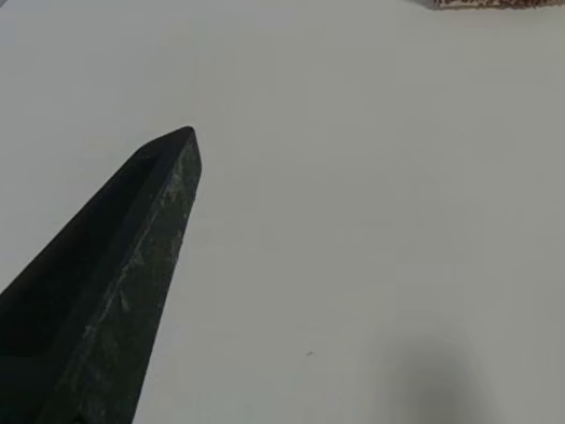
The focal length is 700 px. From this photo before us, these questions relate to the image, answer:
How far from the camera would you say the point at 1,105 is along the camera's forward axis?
13.82 inches

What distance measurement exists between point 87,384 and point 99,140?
249 millimetres

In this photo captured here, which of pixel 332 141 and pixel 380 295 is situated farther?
pixel 332 141

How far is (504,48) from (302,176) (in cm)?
13.2

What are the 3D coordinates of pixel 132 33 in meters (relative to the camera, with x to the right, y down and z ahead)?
(-0.079, -0.097, 0.388)

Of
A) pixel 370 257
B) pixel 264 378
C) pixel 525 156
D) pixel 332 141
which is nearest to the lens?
pixel 264 378

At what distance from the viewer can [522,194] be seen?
25.7 cm

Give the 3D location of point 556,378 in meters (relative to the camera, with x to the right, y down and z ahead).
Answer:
(0.082, 0.050, 0.200)

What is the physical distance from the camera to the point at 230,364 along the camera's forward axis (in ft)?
0.732

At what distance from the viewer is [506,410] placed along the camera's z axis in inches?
7.70

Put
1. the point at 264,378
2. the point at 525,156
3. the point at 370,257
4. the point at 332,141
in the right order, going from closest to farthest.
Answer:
the point at 264,378
the point at 370,257
the point at 525,156
the point at 332,141

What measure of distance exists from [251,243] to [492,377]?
0.324 ft

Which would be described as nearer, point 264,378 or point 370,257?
point 264,378

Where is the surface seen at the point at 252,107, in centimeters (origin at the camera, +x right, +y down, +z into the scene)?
(-1.2, -4.8, 32.2)

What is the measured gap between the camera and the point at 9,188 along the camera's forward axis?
0.303 metres

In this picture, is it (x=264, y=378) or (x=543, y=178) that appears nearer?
(x=264, y=378)

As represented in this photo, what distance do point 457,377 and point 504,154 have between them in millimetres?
107

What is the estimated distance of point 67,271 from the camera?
0.305ft

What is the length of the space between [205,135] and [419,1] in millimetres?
152

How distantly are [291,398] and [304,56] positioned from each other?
191mm

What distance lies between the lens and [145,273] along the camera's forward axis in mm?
102

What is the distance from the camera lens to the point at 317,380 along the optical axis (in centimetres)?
21.3

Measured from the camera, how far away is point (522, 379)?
0.202 meters
